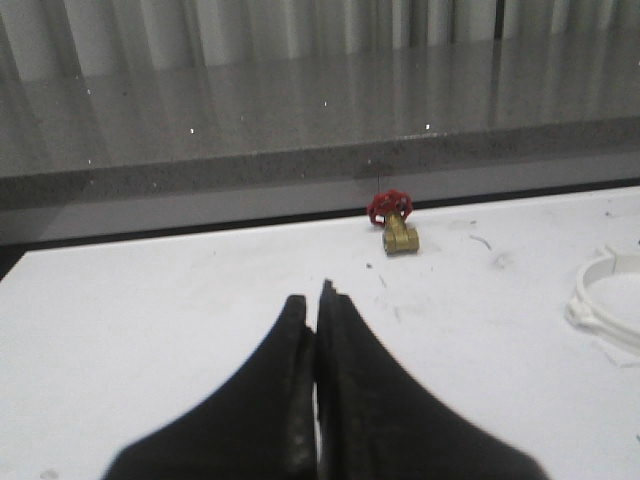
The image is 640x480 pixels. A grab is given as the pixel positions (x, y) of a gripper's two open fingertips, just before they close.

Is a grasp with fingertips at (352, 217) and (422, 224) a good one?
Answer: No

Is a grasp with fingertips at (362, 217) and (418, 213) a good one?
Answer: Yes

